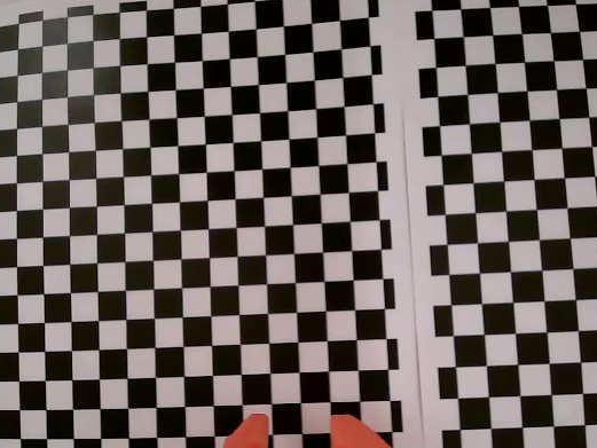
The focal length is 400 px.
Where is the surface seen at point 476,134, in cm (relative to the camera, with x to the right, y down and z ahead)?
(3.9, -2.0, 8.6)

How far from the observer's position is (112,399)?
9.0 centimetres

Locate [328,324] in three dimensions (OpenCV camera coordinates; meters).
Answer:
(0.007, 0.022, 0.087)

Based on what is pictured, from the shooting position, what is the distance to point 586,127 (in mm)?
84

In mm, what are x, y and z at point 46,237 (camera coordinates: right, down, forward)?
(-58, 3, 94)

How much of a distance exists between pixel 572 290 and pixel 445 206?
32mm

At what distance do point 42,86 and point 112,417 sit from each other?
7.8 cm

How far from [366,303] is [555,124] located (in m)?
0.06

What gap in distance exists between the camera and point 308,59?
9.1 centimetres

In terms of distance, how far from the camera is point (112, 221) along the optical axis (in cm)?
9.3

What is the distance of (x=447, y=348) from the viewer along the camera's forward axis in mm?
84

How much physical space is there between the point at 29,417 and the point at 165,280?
0.144 ft

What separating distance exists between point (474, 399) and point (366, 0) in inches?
3.57

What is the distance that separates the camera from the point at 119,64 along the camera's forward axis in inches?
3.78

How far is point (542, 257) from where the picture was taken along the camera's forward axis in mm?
83

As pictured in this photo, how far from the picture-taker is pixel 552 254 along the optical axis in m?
0.08

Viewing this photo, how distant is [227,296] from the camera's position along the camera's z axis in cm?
8.9

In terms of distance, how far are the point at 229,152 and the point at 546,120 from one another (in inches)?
2.75
